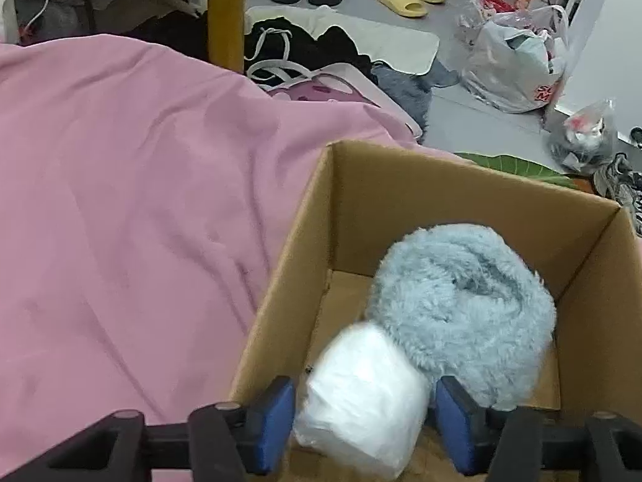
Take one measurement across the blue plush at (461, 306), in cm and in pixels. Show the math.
Real size: about 8.8 cm
Opposite edges: (399, 241), (535, 383)
Apparent size = sqrt((535 - 399)^2 + (383 - 241)^2) = 197 px
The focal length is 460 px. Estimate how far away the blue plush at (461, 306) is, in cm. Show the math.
Distance = focal length * real size / apparent size = 460 * 8.8 / 197 = 20.5 cm
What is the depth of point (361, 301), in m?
0.264
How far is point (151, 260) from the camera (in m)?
0.260
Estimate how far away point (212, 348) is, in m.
0.238
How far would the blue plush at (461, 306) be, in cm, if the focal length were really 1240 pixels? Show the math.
Distance = focal length * real size / apparent size = 1240 * 8.8 / 197 = 55.4 cm
